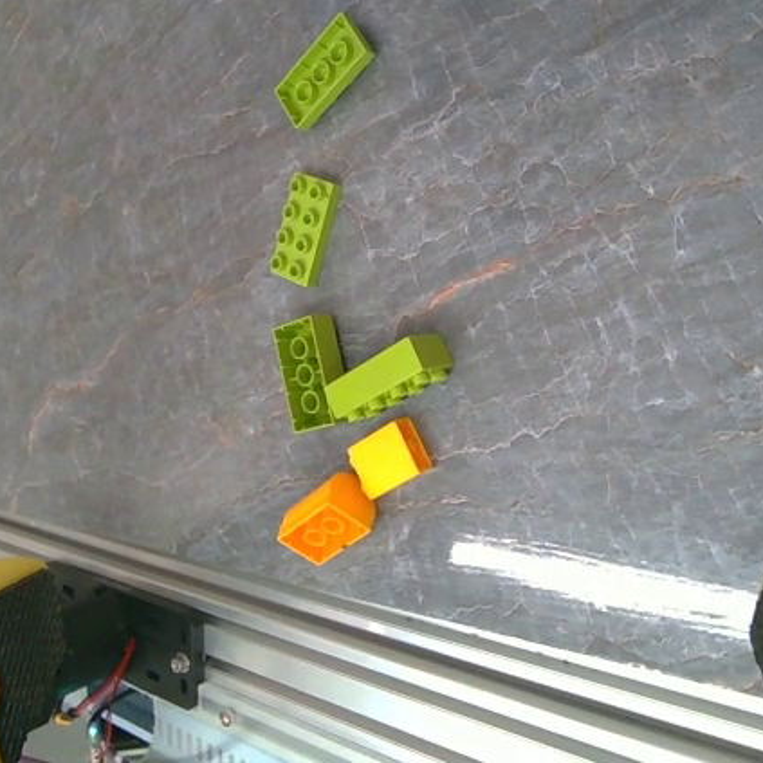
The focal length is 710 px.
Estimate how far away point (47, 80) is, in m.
0.59
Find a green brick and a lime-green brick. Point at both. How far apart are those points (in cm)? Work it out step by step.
Green brick: pixel (341, 51), depth ≈ 40.2 cm
Lime-green brick: pixel (305, 343), depth ≈ 40.8 cm
Offset in the image plane ≈ 16.8 cm
Depth offset = 40.8 - 40.2 = 0.6 cm
Total distance = √(offset in the image plane² + depth offset²) = √(16.8² + 0.6²) = 16.8 cm
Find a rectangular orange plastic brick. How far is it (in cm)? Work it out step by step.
Pixel: (332, 518)
Edges: (292, 549), (364, 494)
Span in pixels = √((364 - 292)² + (549 - 494)²) = 91 px
Real span ≈ 5.3 cm
Depth = focal length · real span / span in pixels = 710 · 5.3 / 91 = 41.4 cm
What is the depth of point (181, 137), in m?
0.50
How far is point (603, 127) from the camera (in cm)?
32.9
